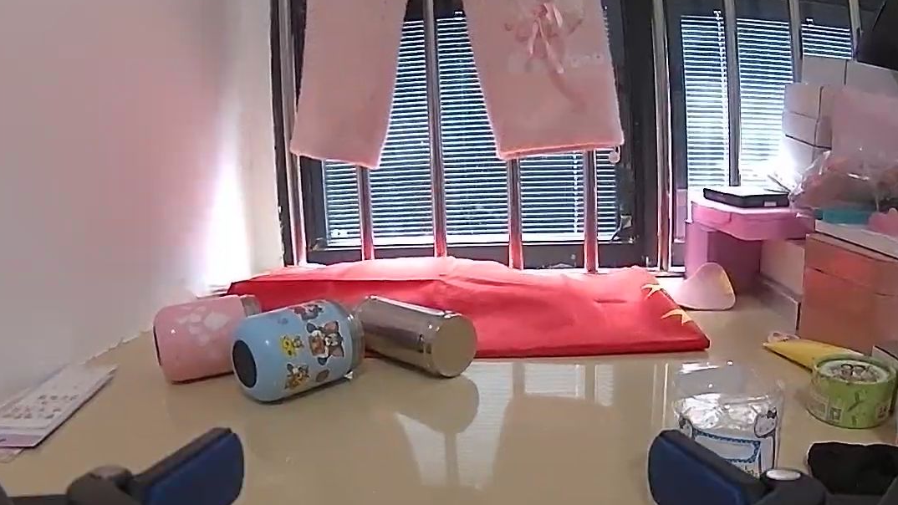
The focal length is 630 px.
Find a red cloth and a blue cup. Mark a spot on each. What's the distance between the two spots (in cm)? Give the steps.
Red cloth: at (522, 312), depth ~ 79.7 cm
Blue cup: at (290, 349), depth ~ 54.6 cm
Difference across the image ~ 23.8 cm
Depth difference = 79.7 - 54.6 = 25.1 cm
Distance = sqrt(difference across the image**2 + depth difference**2) = sqrt(23.8**2 + 25.1**2) = 34.6 cm
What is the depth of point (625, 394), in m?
0.553
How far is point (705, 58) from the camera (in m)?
1.019
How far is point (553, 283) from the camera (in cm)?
89.0
